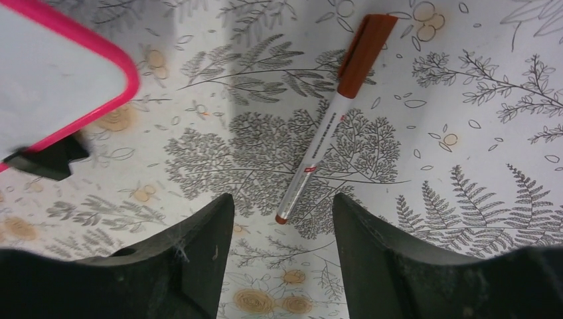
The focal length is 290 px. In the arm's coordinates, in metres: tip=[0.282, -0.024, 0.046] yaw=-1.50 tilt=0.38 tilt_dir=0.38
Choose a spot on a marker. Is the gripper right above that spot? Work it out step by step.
Marker: at (378, 23)
Going straight down, the gripper lands at: (291, 160)
Error right in the picture ~ 0.042 m
Error up in the picture ~ 0.079 m
Picture right, in the arm's axes = (cos(yaw), sin(yaw)) = (cos(-1.50), sin(-1.50)) = (0.071, -0.997)
Picture up, in the arm's axes = (-sin(yaw), cos(yaw)) = (0.997, 0.071)
Move = error right * picture right + error up * picture up = 0.042 * (0.071, -0.997) + 0.079 * (0.997, 0.071) = (0.082, -0.036) m
New position = tip + move = (0.282, -0.024) + (0.082, -0.036) = (0.364, -0.060) m
Length of the move = sqrt(0.082**2 + (-0.036)**2) = 0.090 m
Lined up (within 0.02 m)? 0.090 >= 0.02, so no
